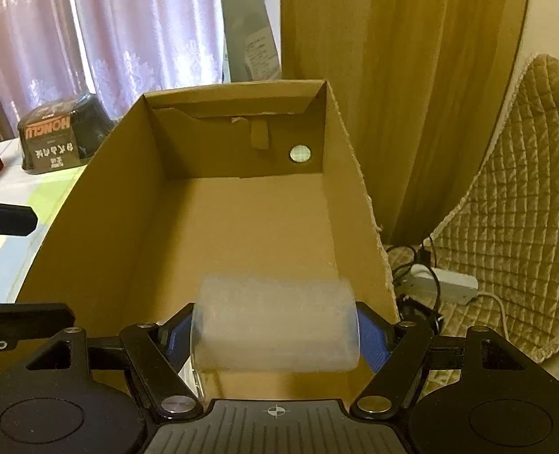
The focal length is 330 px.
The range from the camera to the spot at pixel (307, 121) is 0.361 m.
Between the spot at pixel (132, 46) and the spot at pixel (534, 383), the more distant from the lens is the spot at pixel (132, 46).
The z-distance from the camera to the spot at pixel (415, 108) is 0.605 m.
